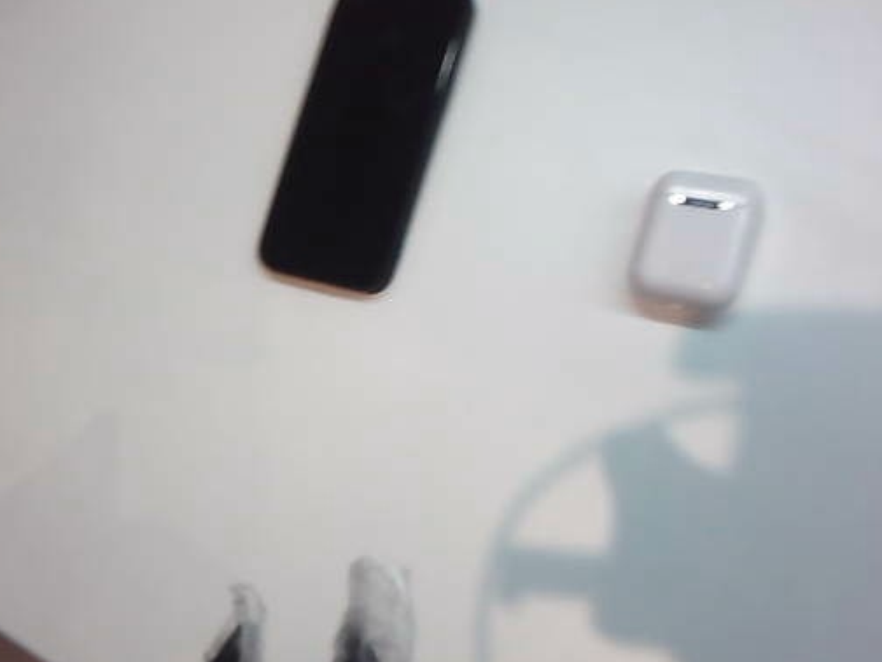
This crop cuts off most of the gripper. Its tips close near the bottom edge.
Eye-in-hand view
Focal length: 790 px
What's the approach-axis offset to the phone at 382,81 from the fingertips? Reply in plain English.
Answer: Along the gripper's pointing direction, the phone at 382,81 lies ahead of the fingertips by 35.8 cm.
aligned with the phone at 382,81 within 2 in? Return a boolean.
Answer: True
